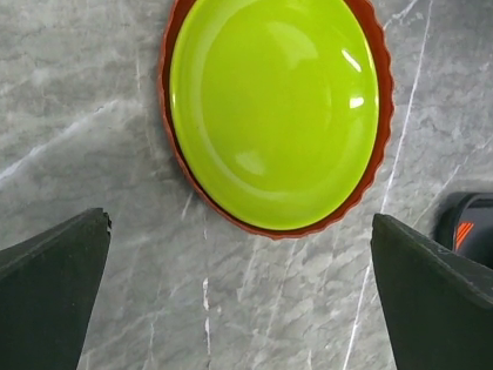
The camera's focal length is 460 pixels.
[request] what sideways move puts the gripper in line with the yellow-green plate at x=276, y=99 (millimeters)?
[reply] right by 15 millimeters
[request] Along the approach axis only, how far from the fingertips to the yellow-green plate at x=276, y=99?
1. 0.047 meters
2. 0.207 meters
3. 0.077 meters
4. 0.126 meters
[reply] 4. 0.126 meters
